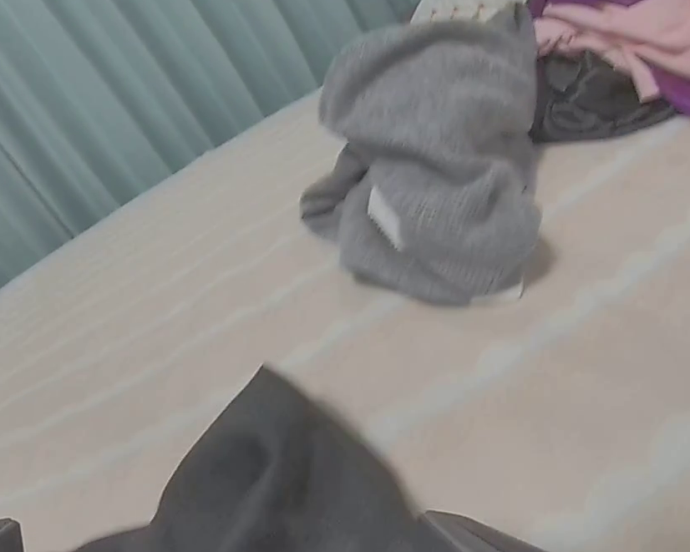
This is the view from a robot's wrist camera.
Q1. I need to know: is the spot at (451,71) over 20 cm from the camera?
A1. yes

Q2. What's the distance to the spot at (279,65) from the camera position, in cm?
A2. Close to 130.3 cm.

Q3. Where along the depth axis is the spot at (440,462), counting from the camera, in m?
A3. Its depth is about 0.161 m.

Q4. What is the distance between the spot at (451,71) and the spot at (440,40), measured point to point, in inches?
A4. ~1.6 in

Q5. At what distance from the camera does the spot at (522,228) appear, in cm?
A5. Somewhere near 20.6 cm.

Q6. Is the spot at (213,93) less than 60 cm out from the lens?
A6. no

